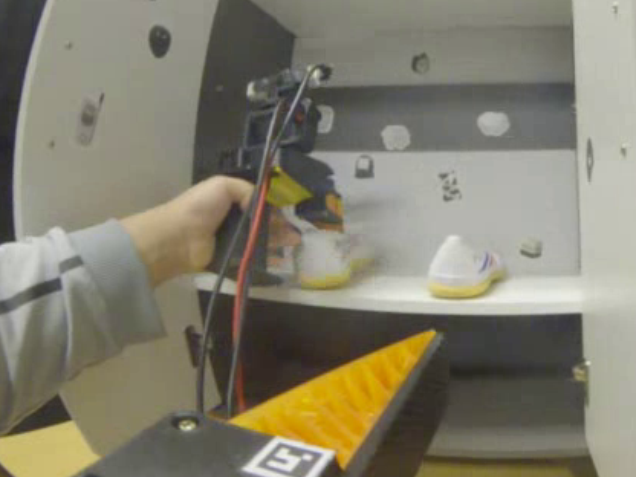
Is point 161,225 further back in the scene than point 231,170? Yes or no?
no
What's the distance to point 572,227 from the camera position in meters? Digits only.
0.696
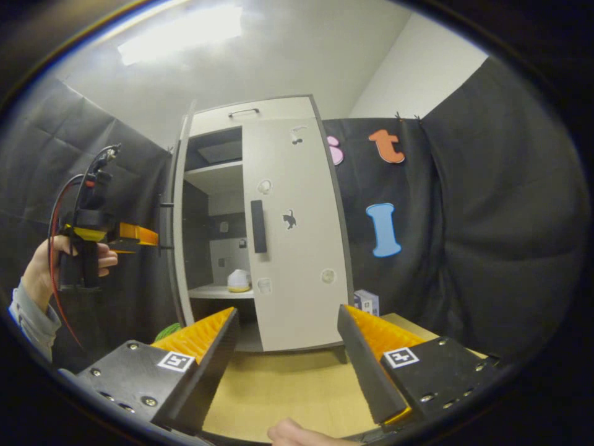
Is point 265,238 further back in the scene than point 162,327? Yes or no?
no
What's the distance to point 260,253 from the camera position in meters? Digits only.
0.519
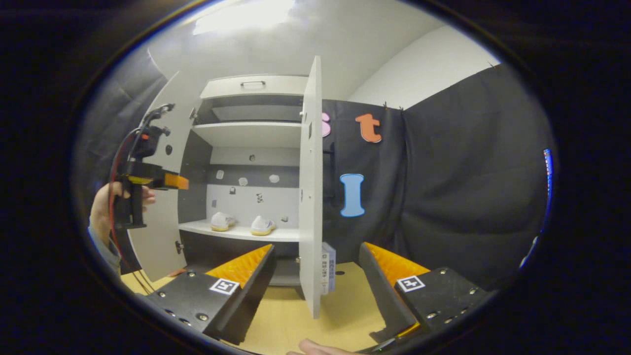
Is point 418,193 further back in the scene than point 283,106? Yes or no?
yes
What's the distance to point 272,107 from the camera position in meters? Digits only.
0.666
